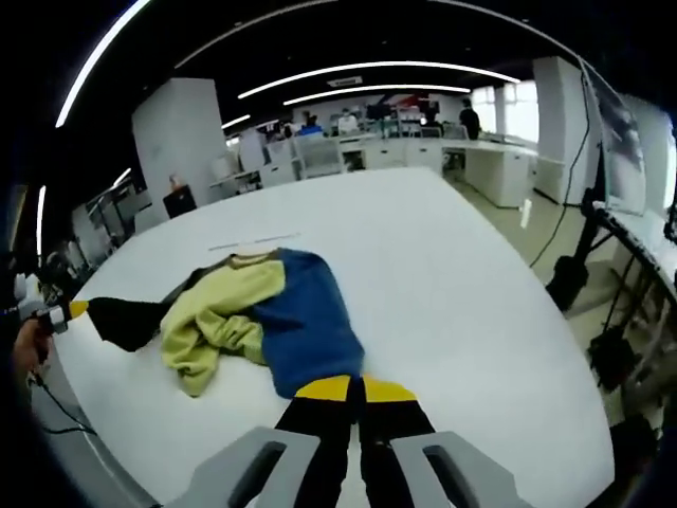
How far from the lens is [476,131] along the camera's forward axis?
2.703 meters

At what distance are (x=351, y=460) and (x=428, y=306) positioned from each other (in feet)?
0.664

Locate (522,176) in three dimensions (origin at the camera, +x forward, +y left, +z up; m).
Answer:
(1.941, -2.061, 1.147)

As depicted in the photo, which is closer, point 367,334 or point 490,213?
point 367,334

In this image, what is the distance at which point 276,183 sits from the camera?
7.303ft

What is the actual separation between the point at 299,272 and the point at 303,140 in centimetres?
216.9

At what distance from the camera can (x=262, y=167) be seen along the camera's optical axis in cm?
213.0

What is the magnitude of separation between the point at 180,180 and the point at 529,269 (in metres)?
3.216

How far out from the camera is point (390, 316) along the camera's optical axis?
272 mm

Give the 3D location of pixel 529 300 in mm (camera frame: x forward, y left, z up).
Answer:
(243, -253, -40)

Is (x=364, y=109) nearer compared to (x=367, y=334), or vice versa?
(x=367, y=334)

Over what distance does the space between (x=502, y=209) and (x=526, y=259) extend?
1.021m

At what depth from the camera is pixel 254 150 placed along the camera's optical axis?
2.084 metres

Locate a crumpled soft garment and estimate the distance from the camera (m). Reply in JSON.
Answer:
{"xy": [245, 321], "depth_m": 0.271}

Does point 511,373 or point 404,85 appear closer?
point 511,373

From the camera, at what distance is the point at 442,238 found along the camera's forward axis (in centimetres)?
37.8

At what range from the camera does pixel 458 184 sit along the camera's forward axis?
2841mm

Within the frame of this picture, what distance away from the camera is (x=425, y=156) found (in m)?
1.970
